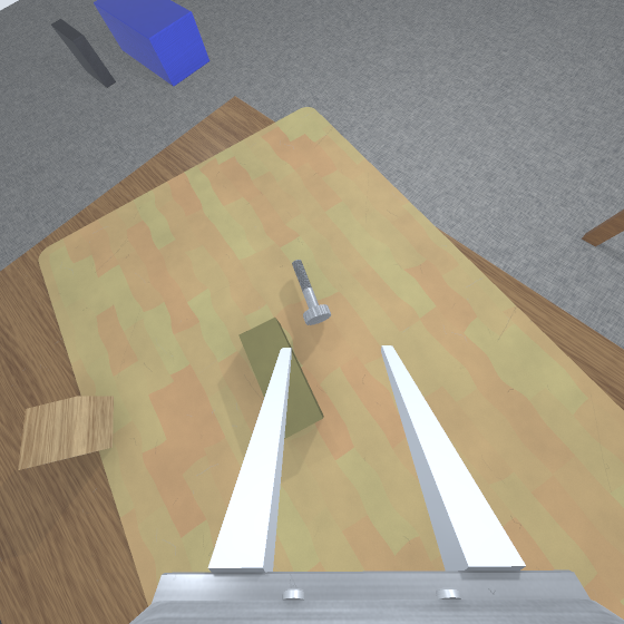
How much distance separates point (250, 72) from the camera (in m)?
1.834

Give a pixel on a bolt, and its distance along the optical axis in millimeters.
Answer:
[314,310], 259 millimeters

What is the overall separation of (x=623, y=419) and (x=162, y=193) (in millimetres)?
578

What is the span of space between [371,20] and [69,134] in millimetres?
2352

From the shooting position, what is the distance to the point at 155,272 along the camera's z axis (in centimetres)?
32.0

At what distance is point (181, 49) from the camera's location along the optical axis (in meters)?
1.746

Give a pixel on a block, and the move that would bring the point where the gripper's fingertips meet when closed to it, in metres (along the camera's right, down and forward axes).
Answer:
(263,363), offset (-0.061, 0.030, 0.104)

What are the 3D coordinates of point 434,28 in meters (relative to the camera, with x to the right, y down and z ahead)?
(0.878, -2.041, 1.828)

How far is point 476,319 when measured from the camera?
271 millimetres

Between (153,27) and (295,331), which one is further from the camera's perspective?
(153,27)

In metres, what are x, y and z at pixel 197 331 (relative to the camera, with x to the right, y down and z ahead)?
(-0.131, 0.022, 0.291)

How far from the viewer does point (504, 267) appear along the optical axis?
1.230 metres

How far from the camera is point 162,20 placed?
165.3cm

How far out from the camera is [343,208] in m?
0.327

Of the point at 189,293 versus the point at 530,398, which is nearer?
the point at 530,398

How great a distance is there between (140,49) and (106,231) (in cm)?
244.3

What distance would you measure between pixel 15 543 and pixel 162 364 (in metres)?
0.203

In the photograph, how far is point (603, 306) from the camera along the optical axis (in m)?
1.138

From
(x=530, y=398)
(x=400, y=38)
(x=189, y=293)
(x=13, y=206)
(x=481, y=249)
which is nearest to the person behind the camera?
(x=530, y=398)
